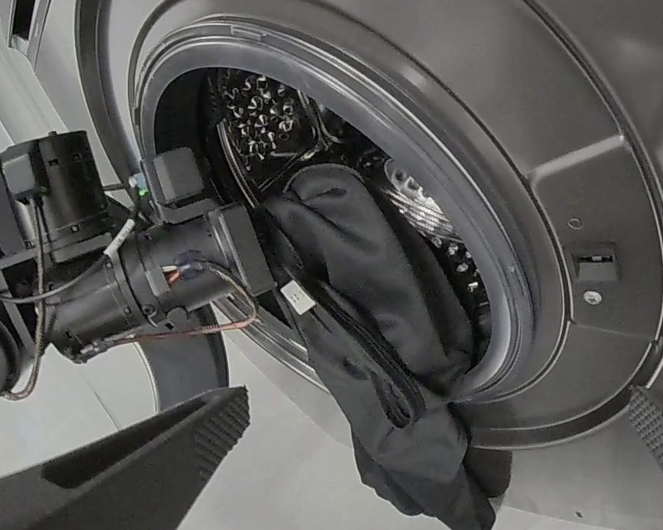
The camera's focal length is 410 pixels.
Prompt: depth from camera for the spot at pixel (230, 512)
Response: Somewhere near 29 inches.

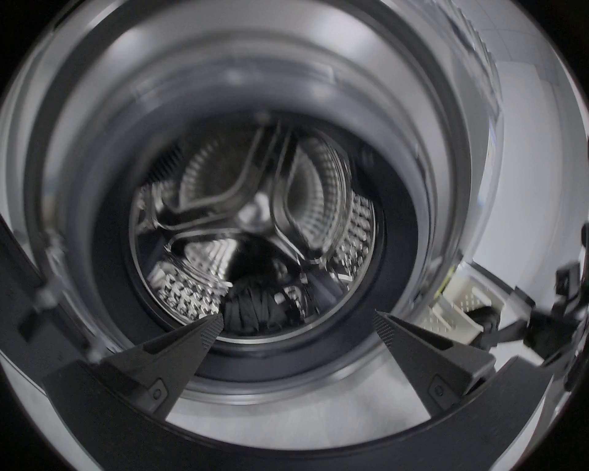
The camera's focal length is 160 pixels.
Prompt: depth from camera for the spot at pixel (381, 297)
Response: Somewhere near 7 inches.

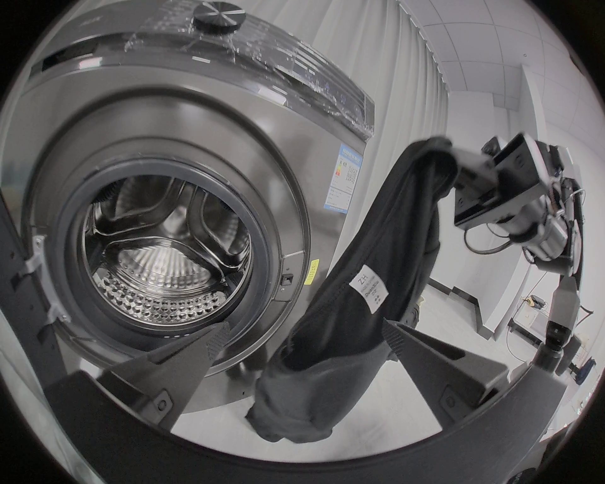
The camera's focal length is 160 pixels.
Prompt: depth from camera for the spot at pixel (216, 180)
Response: Somewhere near 6 inches.

